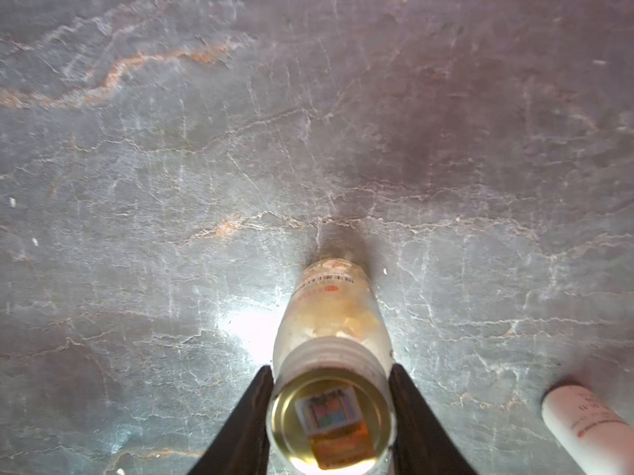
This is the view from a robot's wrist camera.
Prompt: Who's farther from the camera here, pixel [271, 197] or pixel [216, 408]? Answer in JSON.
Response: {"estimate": "pixel [216, 408]"}

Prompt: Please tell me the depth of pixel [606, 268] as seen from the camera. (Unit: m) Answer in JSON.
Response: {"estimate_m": 0.157}

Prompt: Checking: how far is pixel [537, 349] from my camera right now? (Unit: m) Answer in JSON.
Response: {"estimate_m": 0.170}

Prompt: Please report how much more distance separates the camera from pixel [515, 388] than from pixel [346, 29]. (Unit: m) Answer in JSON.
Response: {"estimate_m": 0.025}

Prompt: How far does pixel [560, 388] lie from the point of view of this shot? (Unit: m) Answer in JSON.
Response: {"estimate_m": 0.170}

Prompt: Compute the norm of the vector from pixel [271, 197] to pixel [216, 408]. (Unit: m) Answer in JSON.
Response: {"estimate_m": 0.155}

